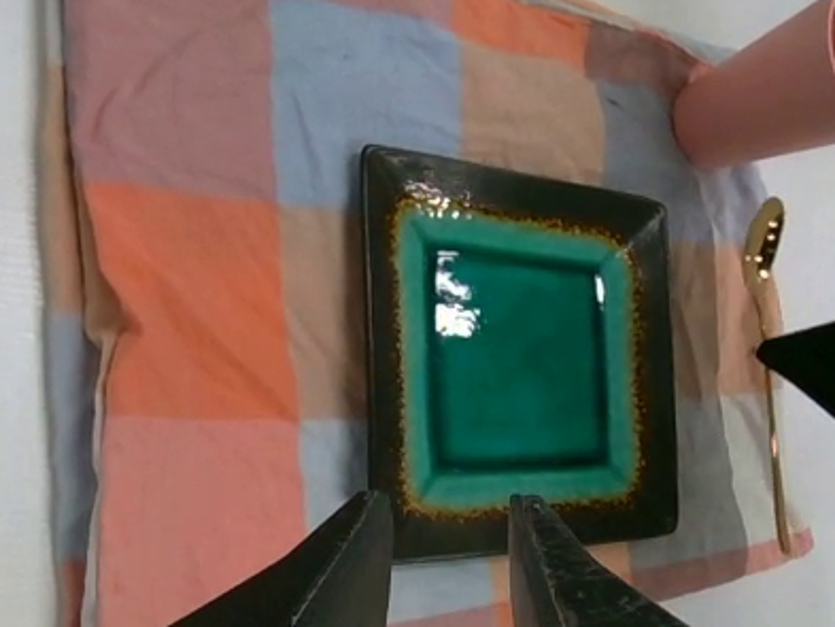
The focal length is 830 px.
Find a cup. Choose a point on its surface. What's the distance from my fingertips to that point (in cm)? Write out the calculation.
Where the fingertips would meet: pixel (445, 508), depth ≈ 14.9 cm
Cup: pixel (791, 77), depth ≈ 47.4 cm
Ahead = object depth - fingertip depth = 47.4 - 14.9 = 32.5 cm
Right of the fingertips ≈ 18.6 cm
Down from the fingertips ≈ -21.2 cm
Total distance = √(ahead² + right² + down²) = √(32.5² + 18.6² + (-21.2)²) = 43.0 cm
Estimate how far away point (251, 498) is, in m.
0.38
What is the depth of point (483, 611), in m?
0.44
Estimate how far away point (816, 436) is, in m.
0.63
